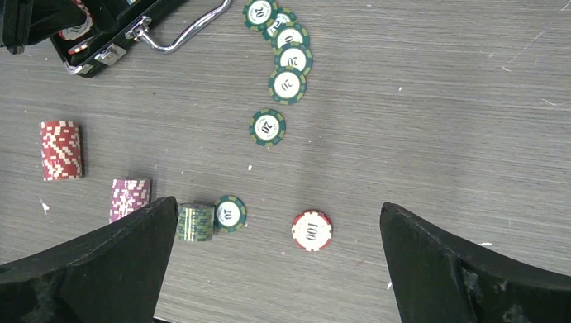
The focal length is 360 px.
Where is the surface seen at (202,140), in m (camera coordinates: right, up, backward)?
(-0.093, 0.024, -0.401)

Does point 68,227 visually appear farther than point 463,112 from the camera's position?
Yes

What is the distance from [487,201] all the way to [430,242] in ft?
0.91

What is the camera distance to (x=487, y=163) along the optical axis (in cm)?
33.6

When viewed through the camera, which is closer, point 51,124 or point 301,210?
point 301,210

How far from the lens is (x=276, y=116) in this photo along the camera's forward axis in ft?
1.25

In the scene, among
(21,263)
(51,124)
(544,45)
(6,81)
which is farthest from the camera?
(6,81)

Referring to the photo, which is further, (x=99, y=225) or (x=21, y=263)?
(x=99, y=225)

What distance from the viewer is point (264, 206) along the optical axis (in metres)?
0.38

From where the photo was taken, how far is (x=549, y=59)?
32.6 centimetres

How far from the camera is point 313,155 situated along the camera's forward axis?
1.222 ft

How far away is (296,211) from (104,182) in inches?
9.36

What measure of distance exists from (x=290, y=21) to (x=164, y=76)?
0.16 metres

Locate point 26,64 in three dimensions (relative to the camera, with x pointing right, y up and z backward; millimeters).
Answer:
(-335, 125, -459)

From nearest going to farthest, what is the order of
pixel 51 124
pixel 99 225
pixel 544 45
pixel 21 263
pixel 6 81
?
pixel 21 263 → pixel 544 45 → pixel 51 124 → pixel 99 225 → pixel 6 81

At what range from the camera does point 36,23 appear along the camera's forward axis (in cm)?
33.2

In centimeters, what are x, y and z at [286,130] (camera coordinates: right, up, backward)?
(0.1, 3.2, -37.9)

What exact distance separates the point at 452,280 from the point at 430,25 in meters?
0.33

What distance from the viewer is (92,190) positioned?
1.417 feet

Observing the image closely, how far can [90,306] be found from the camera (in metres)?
0.08

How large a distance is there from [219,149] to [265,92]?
0.264 ft

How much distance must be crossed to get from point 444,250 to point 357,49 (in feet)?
1.01

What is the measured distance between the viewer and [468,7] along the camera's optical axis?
343 millimetres
